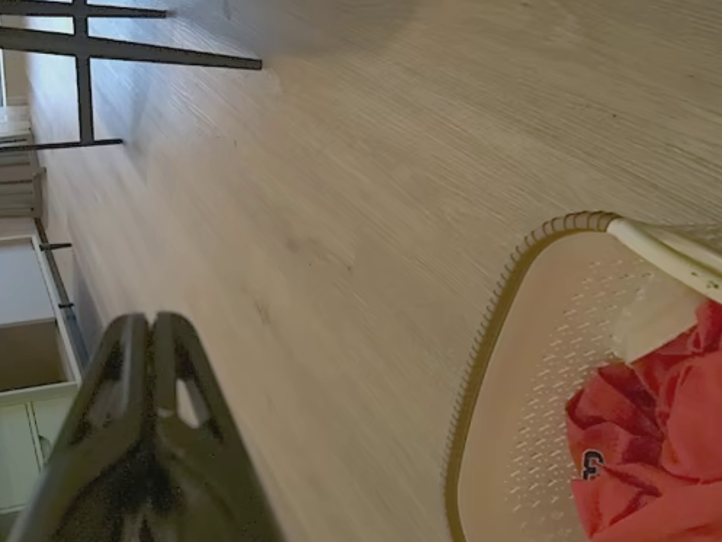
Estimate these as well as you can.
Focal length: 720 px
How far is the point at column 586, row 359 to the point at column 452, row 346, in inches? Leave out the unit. 11.1
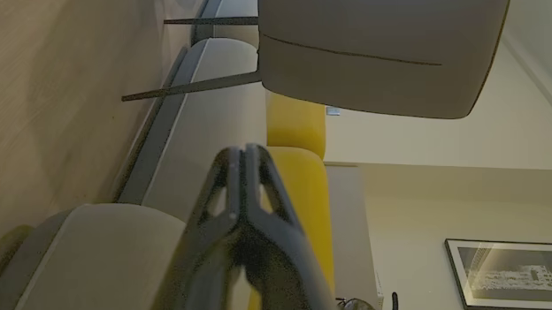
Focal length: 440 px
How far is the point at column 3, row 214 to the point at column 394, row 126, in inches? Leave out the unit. 108.2
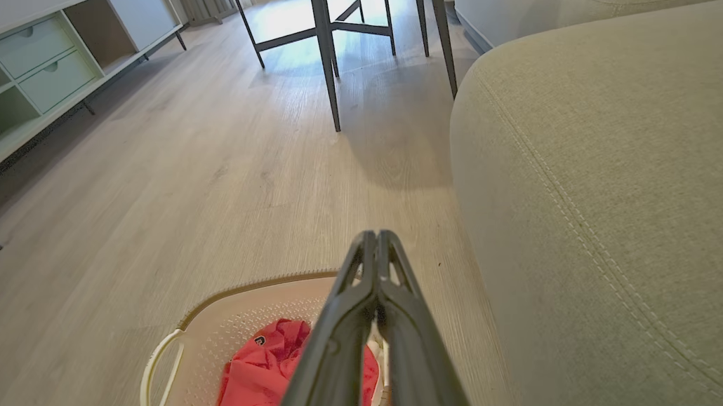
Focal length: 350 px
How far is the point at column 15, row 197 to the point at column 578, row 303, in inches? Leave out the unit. 73.8
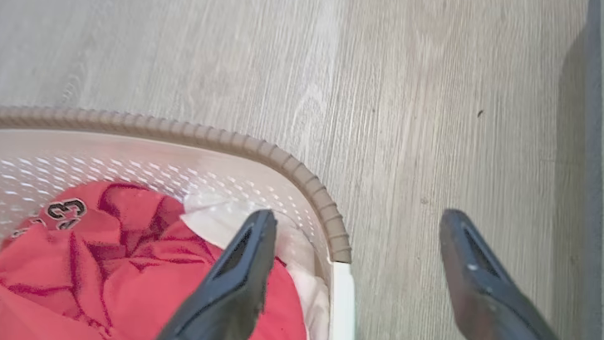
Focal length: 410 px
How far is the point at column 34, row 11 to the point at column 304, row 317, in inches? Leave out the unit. 16.6
